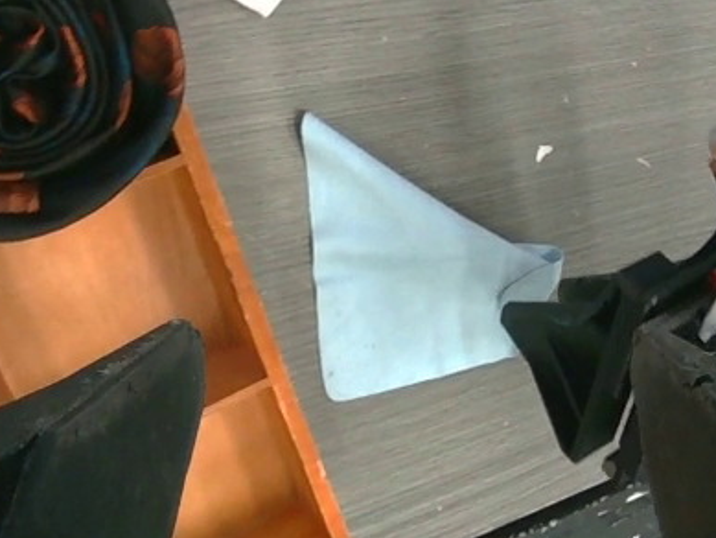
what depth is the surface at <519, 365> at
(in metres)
0.396 metres or so.

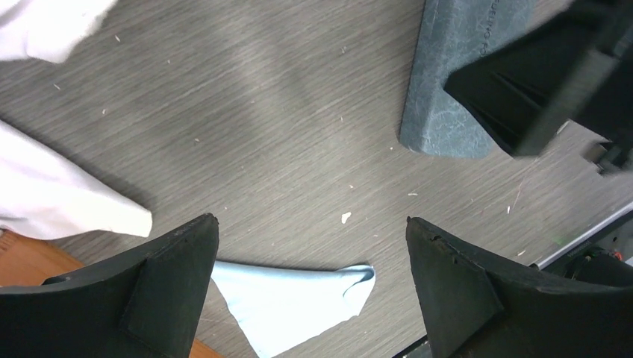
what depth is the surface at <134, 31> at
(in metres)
0.181 metres or so.

